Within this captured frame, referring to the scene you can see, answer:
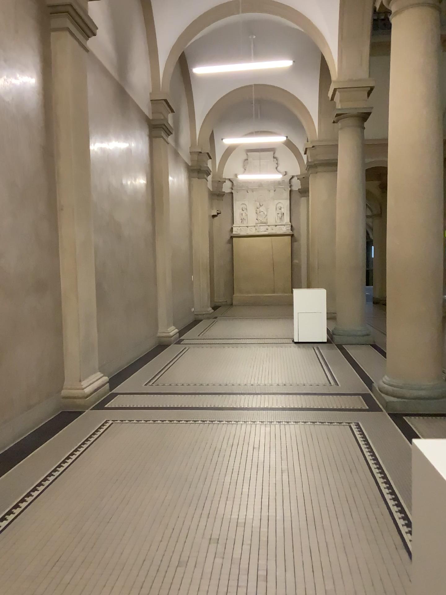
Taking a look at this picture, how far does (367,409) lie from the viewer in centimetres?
472

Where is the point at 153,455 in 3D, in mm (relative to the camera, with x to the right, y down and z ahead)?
(-549, 1242, 3840)

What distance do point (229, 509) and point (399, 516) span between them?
97 centimetres

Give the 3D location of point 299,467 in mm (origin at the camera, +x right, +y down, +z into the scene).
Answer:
(546, 1236, 3564)

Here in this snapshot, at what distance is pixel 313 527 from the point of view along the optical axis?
9.03ft

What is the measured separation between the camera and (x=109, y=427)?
14.8 feet

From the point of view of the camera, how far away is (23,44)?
435 centimetres

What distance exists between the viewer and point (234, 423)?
4590 millimetres

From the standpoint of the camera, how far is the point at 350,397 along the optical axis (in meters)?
4.98

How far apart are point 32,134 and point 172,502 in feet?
11.3

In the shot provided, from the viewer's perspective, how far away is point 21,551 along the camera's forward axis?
2.61 metres

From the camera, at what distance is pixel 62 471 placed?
359 cm

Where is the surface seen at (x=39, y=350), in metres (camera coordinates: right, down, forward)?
(-1.80, 0.54, 4.83)

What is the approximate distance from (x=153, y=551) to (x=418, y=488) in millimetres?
1787

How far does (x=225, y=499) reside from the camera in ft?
10.1

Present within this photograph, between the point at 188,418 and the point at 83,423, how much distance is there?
38.6 inches
